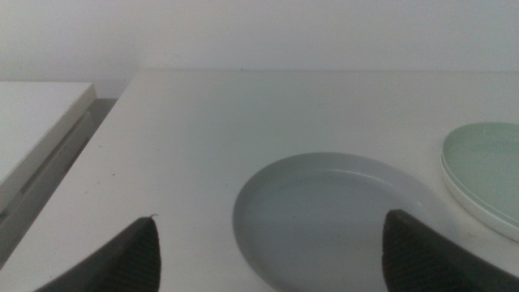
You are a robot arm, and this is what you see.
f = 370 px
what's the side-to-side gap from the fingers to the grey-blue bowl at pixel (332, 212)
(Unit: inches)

I'd say 2.4 in right.

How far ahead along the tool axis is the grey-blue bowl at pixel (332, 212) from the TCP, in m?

Around 0.185 m to go.

